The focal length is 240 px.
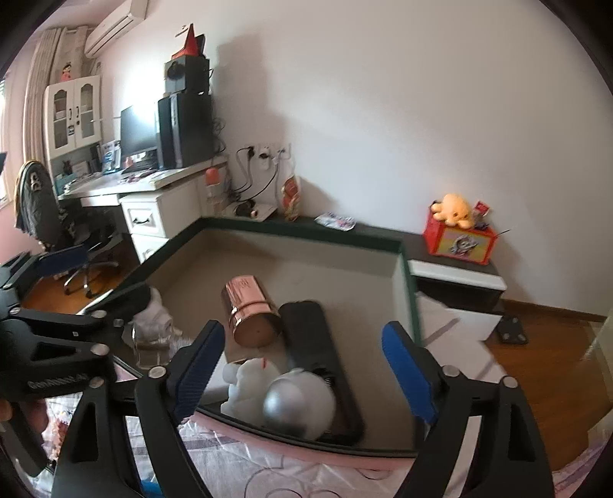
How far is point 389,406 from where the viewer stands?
150mm

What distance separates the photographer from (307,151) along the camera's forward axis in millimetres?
1059

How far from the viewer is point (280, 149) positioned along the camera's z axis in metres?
1.09

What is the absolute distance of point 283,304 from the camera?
23.4cm

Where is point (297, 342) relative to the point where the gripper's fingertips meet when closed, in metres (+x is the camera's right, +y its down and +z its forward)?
(-0.005, 0.032, 0.066)

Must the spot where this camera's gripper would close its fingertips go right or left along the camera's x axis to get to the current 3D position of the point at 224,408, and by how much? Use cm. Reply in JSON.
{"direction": "left", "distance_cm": 4.6}

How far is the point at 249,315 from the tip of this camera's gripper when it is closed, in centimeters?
6.6

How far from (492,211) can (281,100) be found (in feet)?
3.97

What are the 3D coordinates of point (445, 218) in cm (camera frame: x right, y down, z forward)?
(60.7, -18.7, 85.6)

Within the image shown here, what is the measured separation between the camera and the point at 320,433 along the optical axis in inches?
4.21

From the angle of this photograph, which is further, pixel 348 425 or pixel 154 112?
pixel 154 112

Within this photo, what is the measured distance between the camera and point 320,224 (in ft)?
3.67

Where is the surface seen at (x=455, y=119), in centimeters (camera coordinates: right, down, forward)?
(70.6, -65.6, 76.6)

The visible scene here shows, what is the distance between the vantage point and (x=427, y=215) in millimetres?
1047

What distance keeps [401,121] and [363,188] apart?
389 millimetres

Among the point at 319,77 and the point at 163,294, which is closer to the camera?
the point at 163,294

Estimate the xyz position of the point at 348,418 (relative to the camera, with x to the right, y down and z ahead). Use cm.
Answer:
(3.3, 10.9, 13.6)

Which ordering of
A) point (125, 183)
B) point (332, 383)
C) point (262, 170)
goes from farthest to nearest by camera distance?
point (262, 170) → point (125, 183) → point (332, 383)

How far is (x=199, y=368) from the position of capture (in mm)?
78

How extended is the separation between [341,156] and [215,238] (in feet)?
2.96

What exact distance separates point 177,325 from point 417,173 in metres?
1.12

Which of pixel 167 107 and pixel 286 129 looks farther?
pixel 286 129

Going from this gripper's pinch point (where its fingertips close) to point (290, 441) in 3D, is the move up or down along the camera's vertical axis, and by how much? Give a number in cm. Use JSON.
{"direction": "down", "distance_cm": 5.5}

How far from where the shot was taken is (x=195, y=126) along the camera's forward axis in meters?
0.91

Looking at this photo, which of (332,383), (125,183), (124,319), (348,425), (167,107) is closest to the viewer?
(124,319)

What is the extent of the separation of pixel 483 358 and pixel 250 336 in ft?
0.76

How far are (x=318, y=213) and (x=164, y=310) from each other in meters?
1.09
